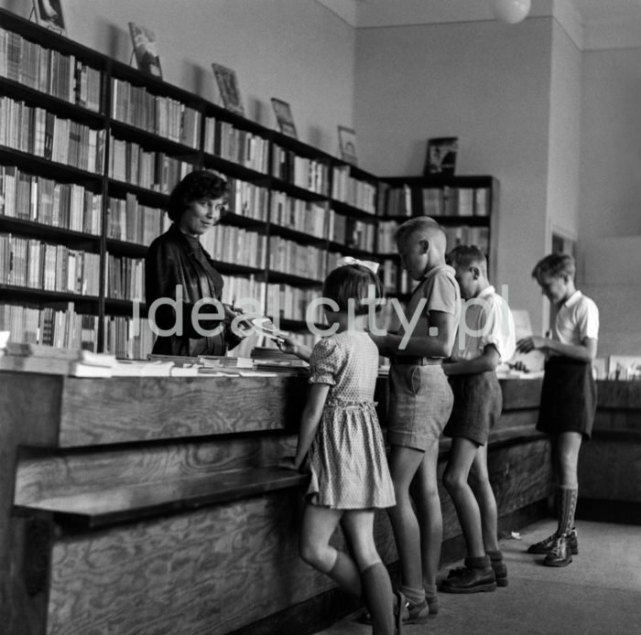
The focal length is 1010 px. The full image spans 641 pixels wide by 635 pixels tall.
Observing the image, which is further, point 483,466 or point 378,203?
point 378,203

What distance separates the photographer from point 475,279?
13.9 ft

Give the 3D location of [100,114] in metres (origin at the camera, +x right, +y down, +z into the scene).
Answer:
(-1.17, -1.08, 5.39)

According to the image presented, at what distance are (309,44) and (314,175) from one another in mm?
1399

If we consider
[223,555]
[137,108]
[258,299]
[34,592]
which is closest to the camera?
[34,592]

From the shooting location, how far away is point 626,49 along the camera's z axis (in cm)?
923

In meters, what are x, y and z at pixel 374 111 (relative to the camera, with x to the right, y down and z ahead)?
(0.49, -1.88, 9.24)

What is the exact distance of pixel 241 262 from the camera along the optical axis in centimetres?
688

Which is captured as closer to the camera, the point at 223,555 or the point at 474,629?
the point at 223,555

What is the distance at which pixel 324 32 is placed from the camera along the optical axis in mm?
8719

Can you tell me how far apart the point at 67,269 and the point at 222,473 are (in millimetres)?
2657

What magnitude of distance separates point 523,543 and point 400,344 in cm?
232

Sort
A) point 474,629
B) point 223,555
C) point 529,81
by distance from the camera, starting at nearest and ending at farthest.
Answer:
point 223,555, point 474,629, point 529,81

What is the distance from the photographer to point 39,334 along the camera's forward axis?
513 cm

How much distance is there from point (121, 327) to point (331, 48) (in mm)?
4158

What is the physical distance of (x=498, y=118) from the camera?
8812 millimetres

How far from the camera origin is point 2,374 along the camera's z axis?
92.3 inches

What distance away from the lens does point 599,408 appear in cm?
620

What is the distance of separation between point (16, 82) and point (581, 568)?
3464 mm

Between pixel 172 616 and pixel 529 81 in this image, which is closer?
pixel 172 616

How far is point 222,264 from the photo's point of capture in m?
6.72

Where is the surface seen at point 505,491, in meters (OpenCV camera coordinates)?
(0.97, 0.91, 5.29)

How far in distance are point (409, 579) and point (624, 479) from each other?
3145 mm
